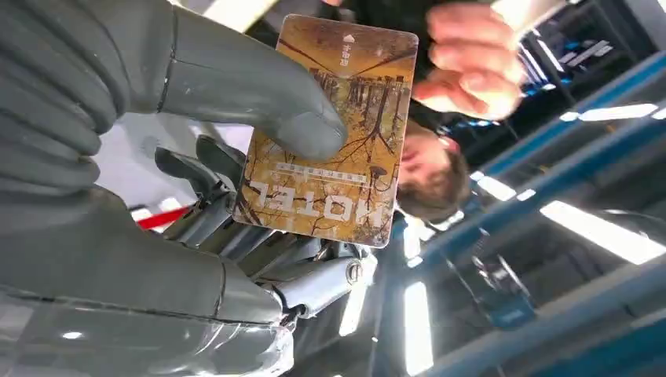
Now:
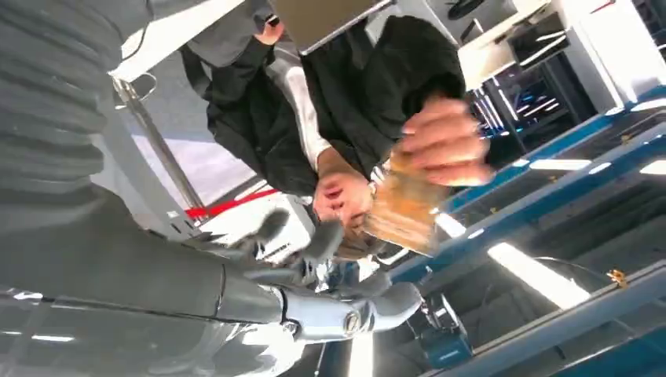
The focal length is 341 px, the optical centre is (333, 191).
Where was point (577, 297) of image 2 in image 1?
[649, 251]
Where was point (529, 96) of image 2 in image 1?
[575, 43]
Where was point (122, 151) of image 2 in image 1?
[182, 140]
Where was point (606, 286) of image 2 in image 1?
out of view
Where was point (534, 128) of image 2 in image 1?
[583, 77]
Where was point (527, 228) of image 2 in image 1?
[583, 184]
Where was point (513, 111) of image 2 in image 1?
[556, 61]
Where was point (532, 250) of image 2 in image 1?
[592, 205]
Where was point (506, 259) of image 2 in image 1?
[563, 218]
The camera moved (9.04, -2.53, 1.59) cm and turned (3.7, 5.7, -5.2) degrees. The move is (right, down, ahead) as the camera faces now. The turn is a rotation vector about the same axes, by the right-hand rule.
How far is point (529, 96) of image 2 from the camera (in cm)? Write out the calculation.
Same point in image 1: (575, 43)
Lens distortion: small
Corrected for the turn = (575, 43) rotated by (-3.7, -5.7, 5.2) degrees = (533, 96)
Parallax in x = 533 - 529 = 4 px, too small to triangulate
Depth ≈ 550.7 cm
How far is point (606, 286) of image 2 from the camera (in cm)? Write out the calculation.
Same point in image 1: out of view, so can't triangulate
Depth ≈ 215.4 cm
